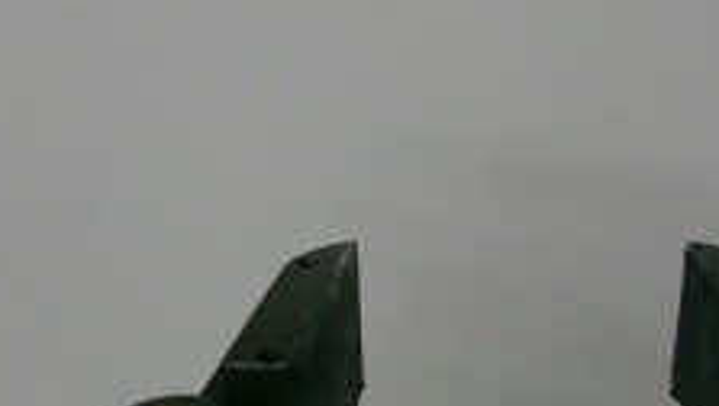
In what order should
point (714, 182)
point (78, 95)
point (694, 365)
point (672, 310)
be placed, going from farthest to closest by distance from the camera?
1. point (78, 95)
2. point (714, 182)
3. point (672, 310)
4. point (694, 365)

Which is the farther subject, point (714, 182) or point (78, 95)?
point (78, 95)

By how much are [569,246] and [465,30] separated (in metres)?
0.086

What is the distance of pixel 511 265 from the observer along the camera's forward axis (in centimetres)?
15.9

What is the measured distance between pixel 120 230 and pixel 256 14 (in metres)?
0.088

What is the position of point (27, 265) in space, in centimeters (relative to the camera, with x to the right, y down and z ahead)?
(-7.8, 1.5, 17.7)

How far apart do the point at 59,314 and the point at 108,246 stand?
2.0 centimetres

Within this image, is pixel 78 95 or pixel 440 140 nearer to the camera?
pixel 440 140

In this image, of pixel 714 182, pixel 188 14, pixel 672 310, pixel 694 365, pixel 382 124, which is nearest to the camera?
pixel 694 365

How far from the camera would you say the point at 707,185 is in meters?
0.167

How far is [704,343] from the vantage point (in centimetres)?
8.7

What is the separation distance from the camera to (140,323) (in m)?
0.163

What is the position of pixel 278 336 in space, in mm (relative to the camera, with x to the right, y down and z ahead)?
(-8, 15, 77)

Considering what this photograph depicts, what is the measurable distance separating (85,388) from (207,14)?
0.129 meters

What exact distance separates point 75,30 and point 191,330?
0.124m

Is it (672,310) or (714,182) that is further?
(714,182)

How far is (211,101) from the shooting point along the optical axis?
208mm

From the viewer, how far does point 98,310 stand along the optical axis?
0.545 feet

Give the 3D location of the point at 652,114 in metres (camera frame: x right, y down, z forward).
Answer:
(0.081, -0.025, 0.185)

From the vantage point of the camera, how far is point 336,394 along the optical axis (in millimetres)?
87

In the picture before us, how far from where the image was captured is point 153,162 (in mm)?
195

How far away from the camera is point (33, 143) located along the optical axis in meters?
0.205

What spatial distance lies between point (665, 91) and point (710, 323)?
0.398 feet
